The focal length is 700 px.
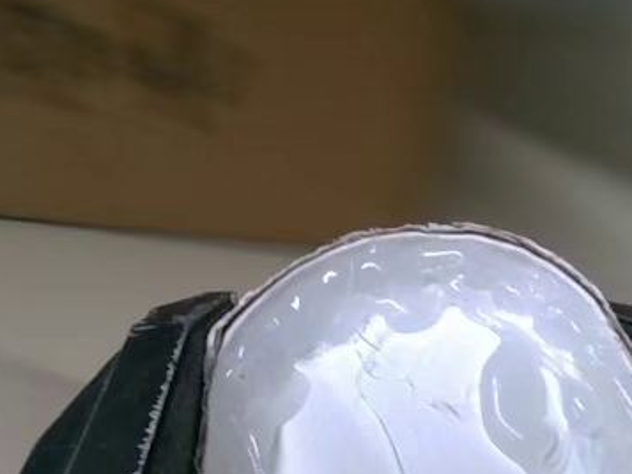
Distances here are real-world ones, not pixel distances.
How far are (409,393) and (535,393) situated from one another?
14 millimetres

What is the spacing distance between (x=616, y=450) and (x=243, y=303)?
0.044m

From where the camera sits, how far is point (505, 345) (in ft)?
0.260

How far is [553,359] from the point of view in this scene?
76 millimetres

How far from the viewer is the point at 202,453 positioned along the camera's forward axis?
7.1 centimetres

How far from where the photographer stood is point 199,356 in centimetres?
7.8

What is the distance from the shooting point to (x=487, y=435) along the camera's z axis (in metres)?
0.075

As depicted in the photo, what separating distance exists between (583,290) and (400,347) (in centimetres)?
2.2

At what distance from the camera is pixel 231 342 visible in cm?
7.8

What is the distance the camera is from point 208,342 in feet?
0.261

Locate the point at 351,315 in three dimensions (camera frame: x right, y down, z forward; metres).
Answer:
(0.004, 0.009, 0.083)

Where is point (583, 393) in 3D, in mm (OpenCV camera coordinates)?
(29, 17, 72)

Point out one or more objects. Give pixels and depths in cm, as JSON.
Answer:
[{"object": "paper cup", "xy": [436, 402], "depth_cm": 7.7}]

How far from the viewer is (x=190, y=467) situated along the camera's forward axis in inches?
2.70

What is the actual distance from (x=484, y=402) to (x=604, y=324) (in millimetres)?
16
